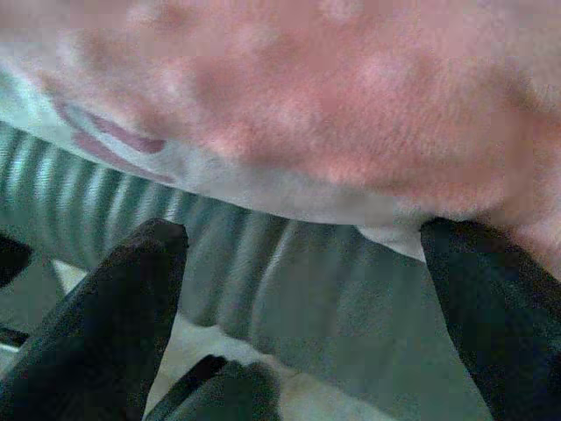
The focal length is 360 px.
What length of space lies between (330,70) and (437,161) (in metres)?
0.029

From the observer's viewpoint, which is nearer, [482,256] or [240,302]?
[482,256]

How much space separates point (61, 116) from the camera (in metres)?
0.095

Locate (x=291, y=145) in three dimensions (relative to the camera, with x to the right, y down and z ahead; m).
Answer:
(0.002, -0.012, 0.072)

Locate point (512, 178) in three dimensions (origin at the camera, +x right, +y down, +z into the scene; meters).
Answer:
(0.051, -0.006, 0.078)

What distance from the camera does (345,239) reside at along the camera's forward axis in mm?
140

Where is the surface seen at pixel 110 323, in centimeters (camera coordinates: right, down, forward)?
(-3.0, 2.1, 6.2)

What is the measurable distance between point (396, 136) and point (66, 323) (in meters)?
0.068

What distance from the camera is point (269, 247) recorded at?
5.71 inches

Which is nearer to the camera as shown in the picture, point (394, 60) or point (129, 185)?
point (394, 60)

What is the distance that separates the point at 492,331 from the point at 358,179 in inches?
1.58

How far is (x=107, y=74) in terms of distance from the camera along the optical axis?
2.96 inches

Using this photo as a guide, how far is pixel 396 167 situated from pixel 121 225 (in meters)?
0.137

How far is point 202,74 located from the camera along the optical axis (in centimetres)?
7.0

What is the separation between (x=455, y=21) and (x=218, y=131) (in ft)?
0.162

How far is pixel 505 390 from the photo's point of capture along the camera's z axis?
6.9 cm

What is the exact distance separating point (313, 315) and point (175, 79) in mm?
109

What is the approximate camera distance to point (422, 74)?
6.5cm

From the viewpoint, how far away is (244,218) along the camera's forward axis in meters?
0.148

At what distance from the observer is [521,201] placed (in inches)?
3.18
